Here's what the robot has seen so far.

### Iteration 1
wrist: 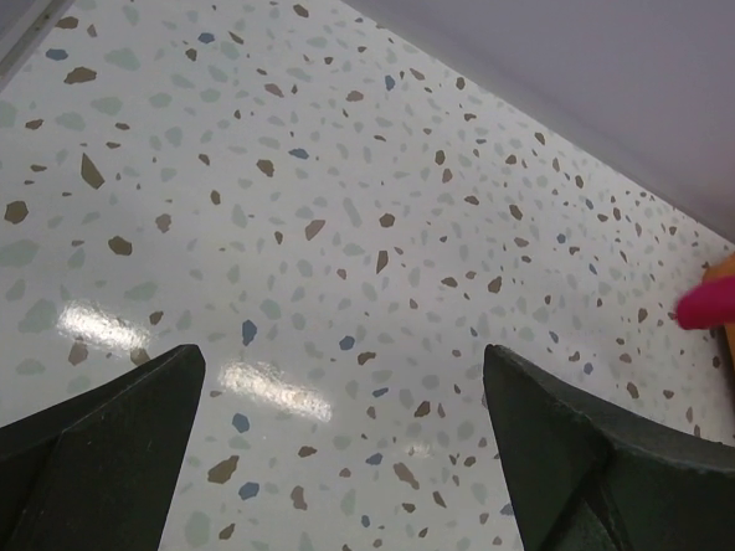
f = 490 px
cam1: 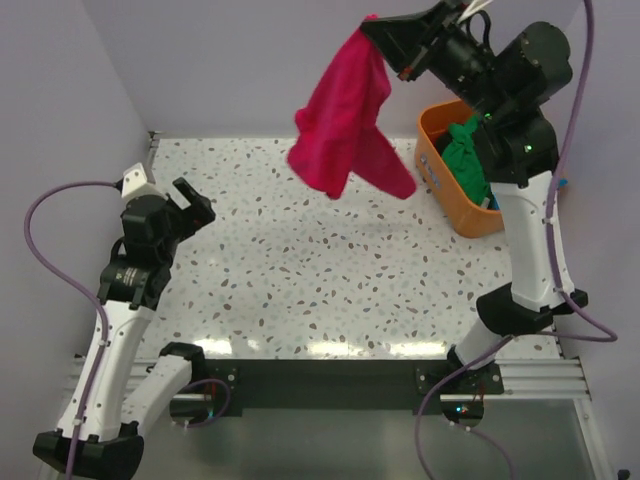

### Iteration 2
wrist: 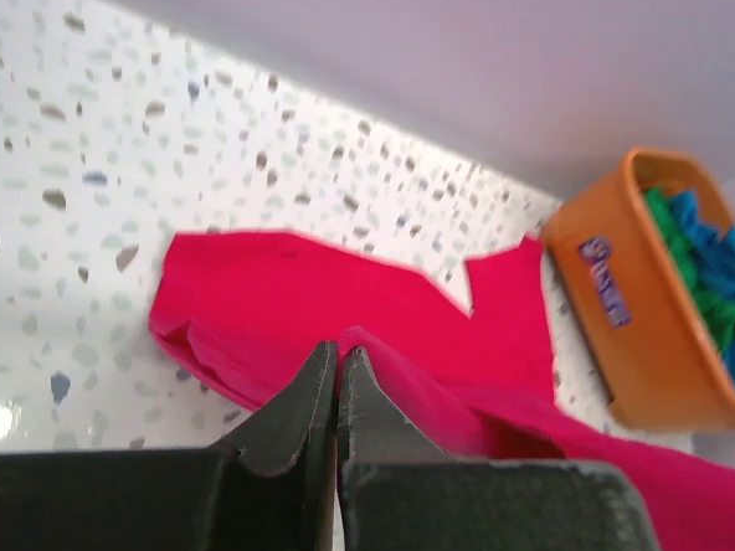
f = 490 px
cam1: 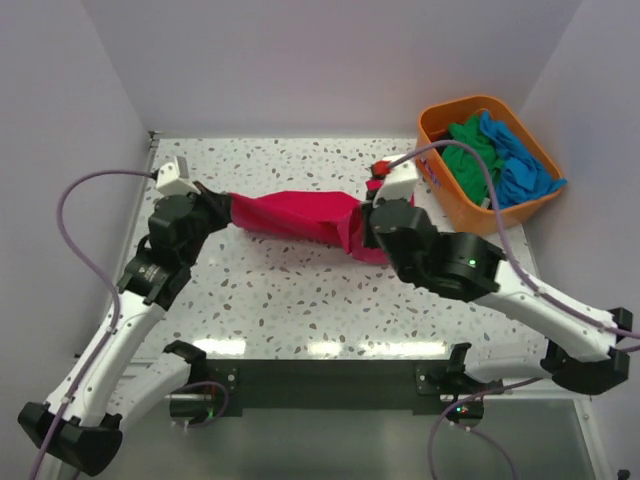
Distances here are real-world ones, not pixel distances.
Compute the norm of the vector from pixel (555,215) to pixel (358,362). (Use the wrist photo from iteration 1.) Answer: 32.7 centimetres
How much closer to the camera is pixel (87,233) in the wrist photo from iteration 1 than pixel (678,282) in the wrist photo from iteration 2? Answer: 17.8 centimetres
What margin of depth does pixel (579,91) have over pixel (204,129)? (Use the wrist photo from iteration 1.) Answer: 16.7 centimetres
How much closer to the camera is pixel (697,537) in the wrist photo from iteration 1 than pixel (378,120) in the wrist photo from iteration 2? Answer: 59.6 centimetres
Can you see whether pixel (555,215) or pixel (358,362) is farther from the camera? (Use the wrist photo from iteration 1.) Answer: Pixel (555,215)
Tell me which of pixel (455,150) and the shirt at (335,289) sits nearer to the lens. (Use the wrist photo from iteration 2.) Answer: The shirt at (335,289)
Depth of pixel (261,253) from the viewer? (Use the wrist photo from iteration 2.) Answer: 48.2 centimetres
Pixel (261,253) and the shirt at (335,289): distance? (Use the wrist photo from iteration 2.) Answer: 8.6 centimetres
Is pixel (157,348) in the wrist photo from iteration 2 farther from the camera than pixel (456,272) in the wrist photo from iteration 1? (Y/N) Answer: N
